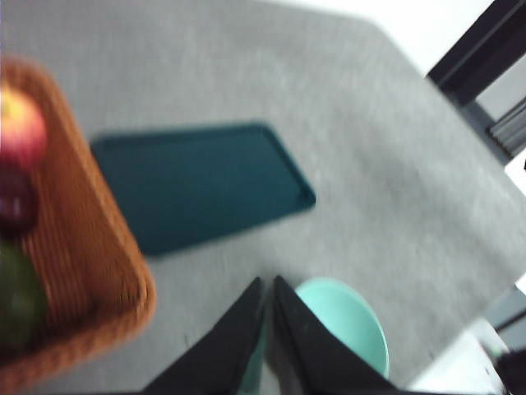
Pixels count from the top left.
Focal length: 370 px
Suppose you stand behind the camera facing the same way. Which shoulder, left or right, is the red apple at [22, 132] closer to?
left
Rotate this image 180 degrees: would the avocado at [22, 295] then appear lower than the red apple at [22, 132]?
no
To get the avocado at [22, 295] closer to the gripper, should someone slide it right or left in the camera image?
right
